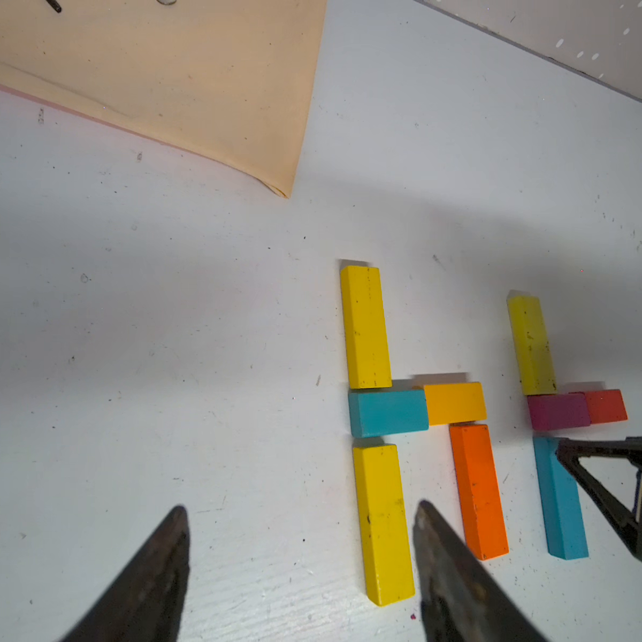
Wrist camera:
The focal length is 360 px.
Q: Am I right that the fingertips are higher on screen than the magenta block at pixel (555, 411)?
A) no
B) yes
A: A) no
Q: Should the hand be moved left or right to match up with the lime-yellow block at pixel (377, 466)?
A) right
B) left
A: A) right
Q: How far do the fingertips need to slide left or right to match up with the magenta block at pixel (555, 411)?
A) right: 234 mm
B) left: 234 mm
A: A) right: 234 mm
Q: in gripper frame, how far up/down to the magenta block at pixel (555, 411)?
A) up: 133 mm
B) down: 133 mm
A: B) down: 133 mm
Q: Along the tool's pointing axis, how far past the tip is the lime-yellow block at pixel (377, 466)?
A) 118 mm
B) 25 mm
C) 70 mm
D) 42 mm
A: A) 118 mm
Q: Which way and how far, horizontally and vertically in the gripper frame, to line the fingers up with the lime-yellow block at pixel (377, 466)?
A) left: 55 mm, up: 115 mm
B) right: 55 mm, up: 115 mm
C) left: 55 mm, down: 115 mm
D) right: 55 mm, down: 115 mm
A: D) right: 55 mm, down: 115 mm
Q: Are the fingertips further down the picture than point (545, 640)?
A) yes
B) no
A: B) no
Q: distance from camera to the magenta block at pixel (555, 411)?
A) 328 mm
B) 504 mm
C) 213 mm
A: A) 328 mm
